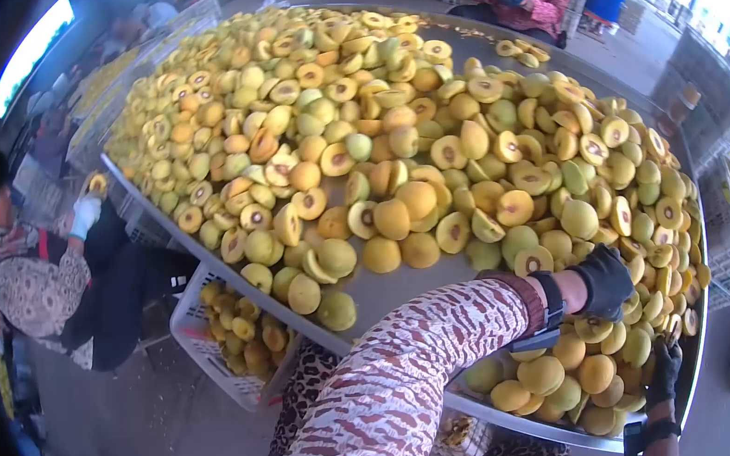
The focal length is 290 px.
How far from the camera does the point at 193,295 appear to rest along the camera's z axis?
63.3cm

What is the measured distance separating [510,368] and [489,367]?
0.118 feet

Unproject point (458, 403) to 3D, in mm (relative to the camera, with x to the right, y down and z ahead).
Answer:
(121, 239, 318)

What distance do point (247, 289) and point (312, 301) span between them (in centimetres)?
11.6

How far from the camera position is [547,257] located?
347 mm

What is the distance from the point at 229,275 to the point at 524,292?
453 mm

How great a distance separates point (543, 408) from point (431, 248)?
0.32m

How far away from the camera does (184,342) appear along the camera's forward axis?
0.57 m

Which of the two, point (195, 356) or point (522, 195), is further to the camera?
point (195, 356)

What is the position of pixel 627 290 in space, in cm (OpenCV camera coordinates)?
(34.9, 8.0, 25.2)

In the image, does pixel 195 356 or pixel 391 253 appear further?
pixel 195 356

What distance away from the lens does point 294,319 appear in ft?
1.34

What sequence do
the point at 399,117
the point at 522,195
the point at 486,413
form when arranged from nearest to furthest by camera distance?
the point at 486,413 < the point at 522,195 < the point at 399,117

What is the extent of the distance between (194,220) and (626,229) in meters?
0.87

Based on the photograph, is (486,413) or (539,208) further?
(539,208)

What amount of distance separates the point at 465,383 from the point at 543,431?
155mm

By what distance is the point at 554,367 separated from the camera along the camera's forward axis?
0.29 m

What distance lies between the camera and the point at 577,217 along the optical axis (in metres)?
0.36

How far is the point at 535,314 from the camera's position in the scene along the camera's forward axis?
24.0 centimetres

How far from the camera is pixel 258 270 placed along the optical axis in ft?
1.47

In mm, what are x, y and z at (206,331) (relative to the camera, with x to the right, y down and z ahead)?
(-492, 299, 728)

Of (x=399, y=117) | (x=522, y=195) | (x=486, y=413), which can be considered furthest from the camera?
(x=399, y=117)

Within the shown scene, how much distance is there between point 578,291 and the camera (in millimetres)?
247
